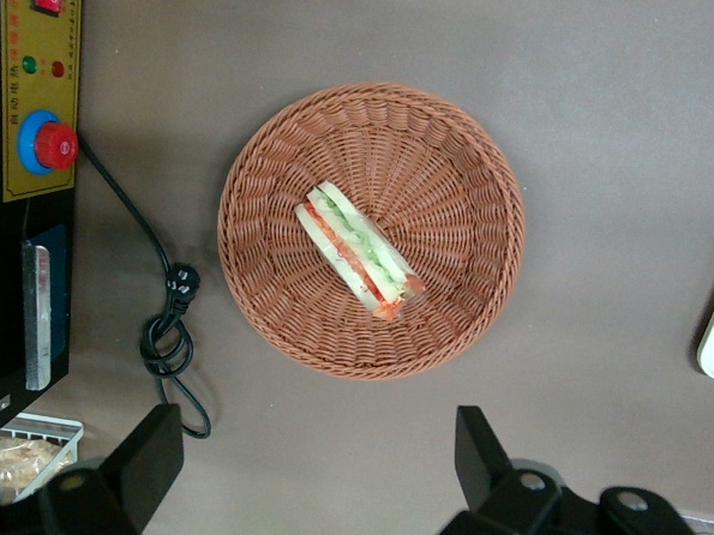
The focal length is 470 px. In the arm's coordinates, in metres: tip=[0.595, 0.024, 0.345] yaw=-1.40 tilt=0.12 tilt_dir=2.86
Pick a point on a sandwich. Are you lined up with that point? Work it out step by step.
Sandwich: at (369, 263)
Where the gripper would land: (356, 244)
Gap right in the image ≈ 0.011 m
Gap up in the image ≈ -0.013 m
Image right, in the arm's axes = (cos(yaw), sin(yaw)) = (cos(-1.40), sin(-1.40)) = (0.170, -0.985)
Image up, in the arm's axes = (-sin(yaw), cos(yaw)) = (0.985, 0.170)
Move = gap right · image right + gap up · image up = 0.011 · (0.170, -0.985) + (-0.013) · (0.985, 0.170) = (-0.011, -0.013) m
Goal = tip + move = (0.595, 0.024) + (-0.011, -0.013) = (0.584, 0.011) m
Distance to move = √((-0.011)² + (-0.013)²) = 0.017 m
Lined up (within 0.02 m)? 0.017 < 0.02, so yes
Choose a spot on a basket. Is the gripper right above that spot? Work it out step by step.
Basket: at (411, 160)
Where the gripper would land: (356, 244)
Gap right in the image ≈ 0.051 m
Gap up in the image ≈ 0.067 m
Image right, in the arm's axes = (cos(yaw), sin(yaw)) = (cos(-1.40), sin(-1.40)) = (0.170, -0.985)
Image up, in the arm's axes = (-sin(yaw), cos(yaw)) = (0.985, 0.170)
Move = gap right · image right + gap up · image up = 0.051 · (0.170, -0.985) + 0.067 · (0.985, 0.170) = (0.075, -0.039) m
Goal = tip + move = (0.595, 0.024) + (0.075, -0.039) = (0.670, -0.015) m
Distance to move = √(0.075² + (-0.039)²) = 0.085 m
Lined up (within 0.02 m)? 0.085 ≥ 0.02, so no
